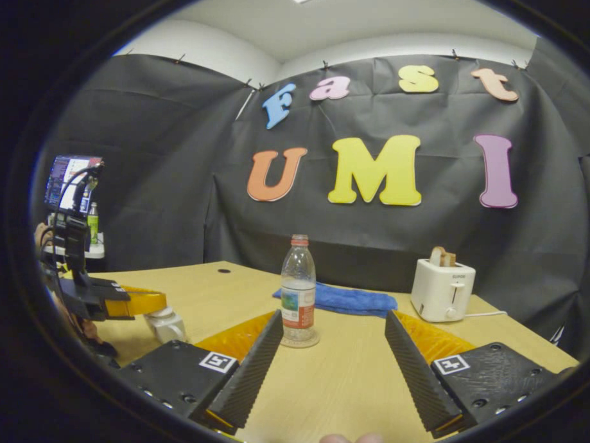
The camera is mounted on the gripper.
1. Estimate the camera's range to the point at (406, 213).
0.606 m
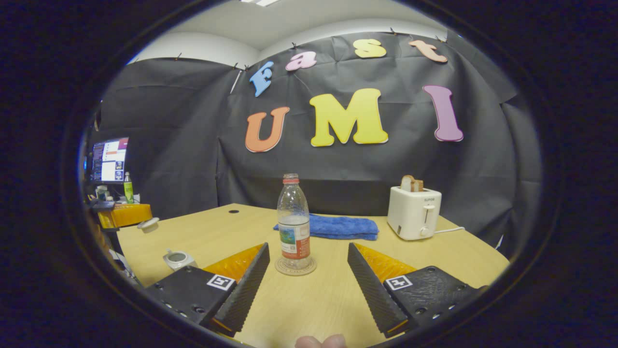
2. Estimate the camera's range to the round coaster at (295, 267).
0.277 m
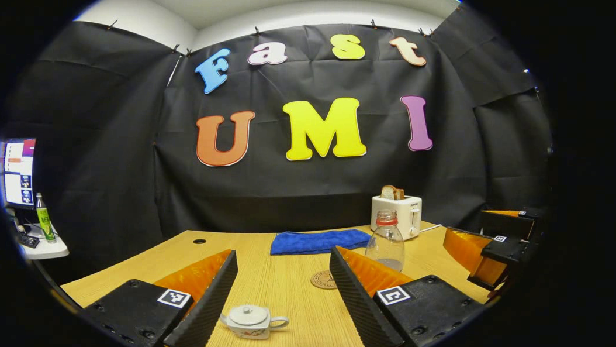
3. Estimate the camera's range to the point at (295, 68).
0.803 m
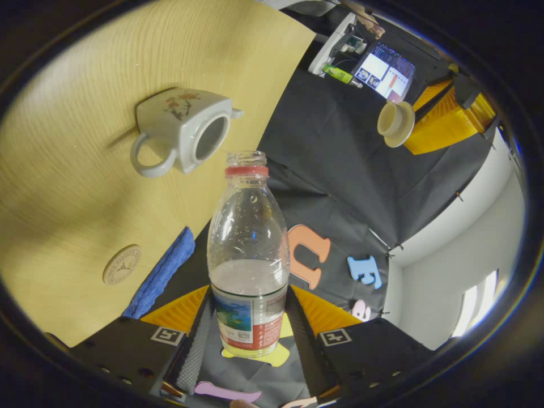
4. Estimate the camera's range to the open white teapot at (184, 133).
0.125 m
